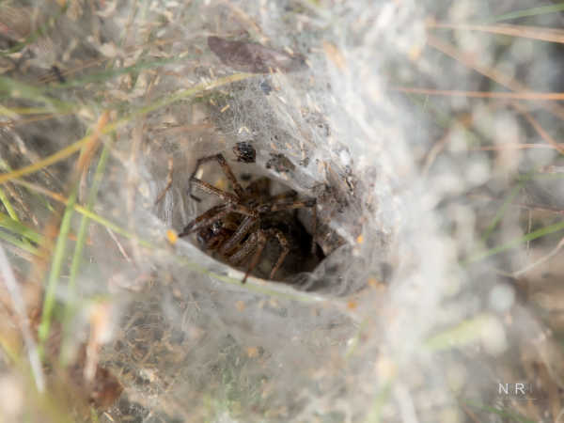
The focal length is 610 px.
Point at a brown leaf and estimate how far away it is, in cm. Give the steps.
Pixel: (254, 56)
Edge pixels: (210, 48), (305, 67)
Size in the image = √((305 - 210)² + (67 - 48)²) = 97 px
True size ≈ 2.3 cm
Depth = focal length × true size / size in the image = 610 × 2.3 / 97 = 14.5 cm
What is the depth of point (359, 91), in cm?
12.7
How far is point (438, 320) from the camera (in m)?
0.117
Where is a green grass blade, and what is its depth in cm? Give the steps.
Pixel: (81, 247)
Edge pixels: (62, 364), (109, 142)
Size in the image = √((109 - 62)² + (364 - 142)²) = 227 px
True size ≈ 4.6 cm
Depth = focal length × true size / size in the image = 610 × 4.6 / 227 = 12.4 cm
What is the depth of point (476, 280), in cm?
12.4
